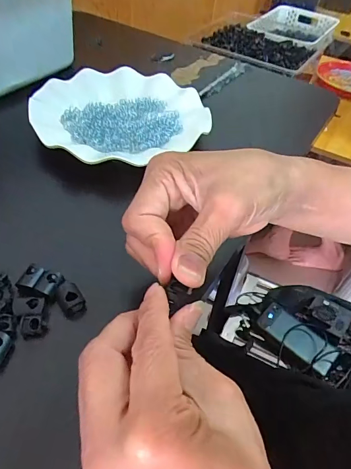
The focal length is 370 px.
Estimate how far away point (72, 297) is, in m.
0.25
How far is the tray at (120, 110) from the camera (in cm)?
41.1
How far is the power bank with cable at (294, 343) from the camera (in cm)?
71.1
